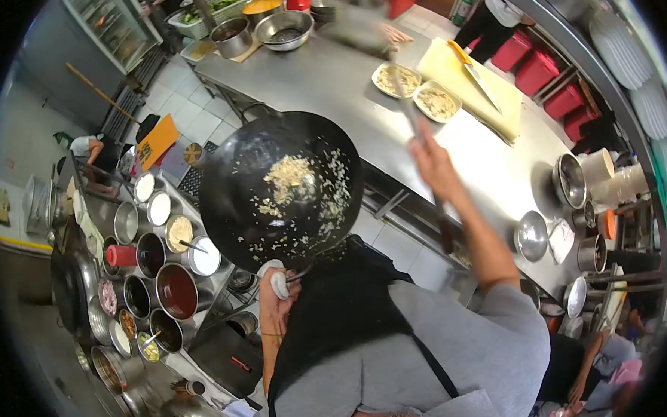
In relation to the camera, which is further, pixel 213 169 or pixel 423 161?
pixel 213 169

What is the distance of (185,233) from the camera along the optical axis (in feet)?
1.92

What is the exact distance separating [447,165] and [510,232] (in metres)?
0.44

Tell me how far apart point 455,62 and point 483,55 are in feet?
4.28

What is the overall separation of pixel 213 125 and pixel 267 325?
162.7 centimetres

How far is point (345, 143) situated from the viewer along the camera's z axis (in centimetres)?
58.2

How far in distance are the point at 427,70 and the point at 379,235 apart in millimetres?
998

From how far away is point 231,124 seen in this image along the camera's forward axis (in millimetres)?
1520

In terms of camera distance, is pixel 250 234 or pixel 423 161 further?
pixel 250 234

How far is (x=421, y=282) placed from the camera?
4.476ft

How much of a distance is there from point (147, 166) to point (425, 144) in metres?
1.56

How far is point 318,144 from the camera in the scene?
2.076ft

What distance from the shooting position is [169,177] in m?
1.42

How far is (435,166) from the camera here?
1.135 feet

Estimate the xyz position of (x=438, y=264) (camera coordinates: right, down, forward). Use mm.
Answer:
(649, 348, 1295)

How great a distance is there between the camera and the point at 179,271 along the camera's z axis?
593 mm

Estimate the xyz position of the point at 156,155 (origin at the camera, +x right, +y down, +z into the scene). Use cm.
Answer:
(-113.6, -33.0, 112.4)

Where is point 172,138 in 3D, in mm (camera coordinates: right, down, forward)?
(-1011, -425, 1134)

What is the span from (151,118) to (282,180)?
1.87 meters

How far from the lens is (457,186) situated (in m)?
0.34
